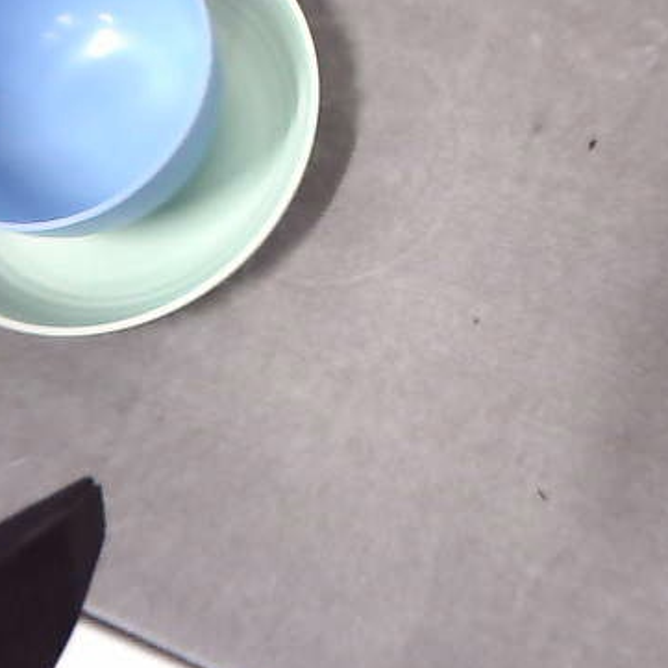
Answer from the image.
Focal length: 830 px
Operator: on the wrist cam picture how far up or down is the blue bowl @ (x=50, y=87) from where the fingers aim
1. 2.5 centimeters down
2. 2.5 centimeters up
Robot: 2
Operator: hmm, the green plate @ (x=104, y=282)... left of my hand or right?
1. left
2. right
Robot: 1
Operator: Where is the blue bowl @ (x=50, y=87) left-right relative to the gripper fingers, and how far?
1. 16.3 centimeters to the right
2. 16.3 centimeters to the left
Robot: 2
Operator: How far in the gripper's pointing direction does the blue bowl @ (x=50, y=87) lie beyond the fingertips?
1. 70.8 centimeters
2. 111.0 centimeters
3. 28.8 centimeters
4. 45.1 centimeters
Robot: 3
